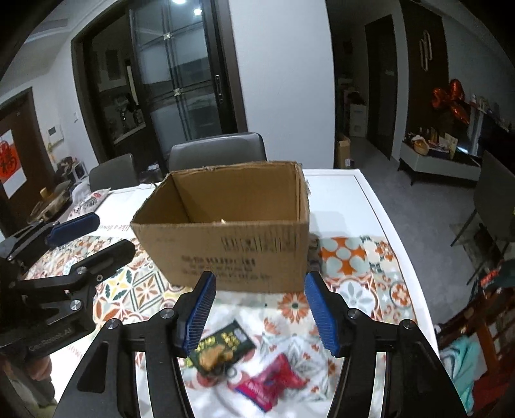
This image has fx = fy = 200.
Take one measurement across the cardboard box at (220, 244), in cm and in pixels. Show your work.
Actual size ≈ 20.3 cm
Edge pixels: (220, 166), (220, 289)
Apparent size = 289 − 166 = 123 px
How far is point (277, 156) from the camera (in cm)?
137.7
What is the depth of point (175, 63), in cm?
101.4
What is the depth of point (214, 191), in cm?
35.1
